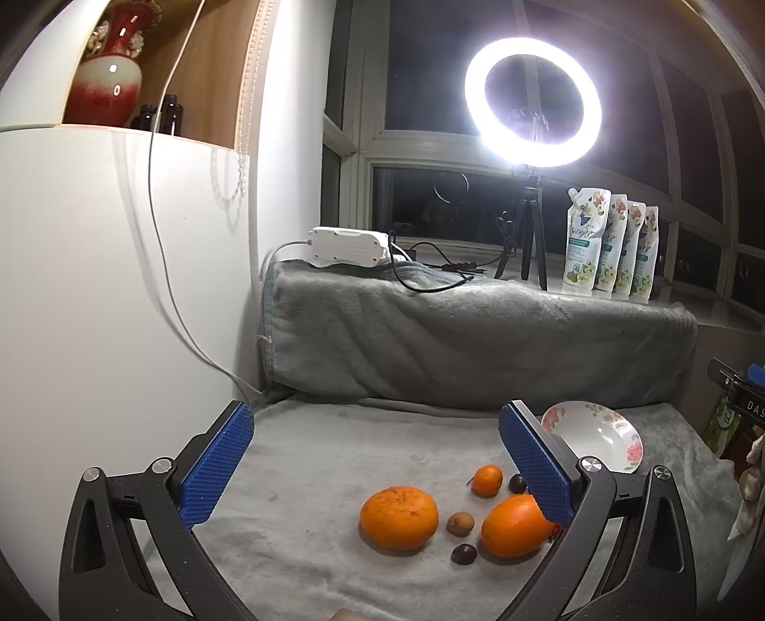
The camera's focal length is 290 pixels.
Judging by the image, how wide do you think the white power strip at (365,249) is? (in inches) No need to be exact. 2 inches
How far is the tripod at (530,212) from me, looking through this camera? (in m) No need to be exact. 0.45 meters
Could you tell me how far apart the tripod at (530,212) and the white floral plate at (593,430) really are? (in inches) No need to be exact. 15 inches
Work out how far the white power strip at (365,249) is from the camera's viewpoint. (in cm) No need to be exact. 42 centimeters
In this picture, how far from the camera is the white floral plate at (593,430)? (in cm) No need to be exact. 35 centimeters
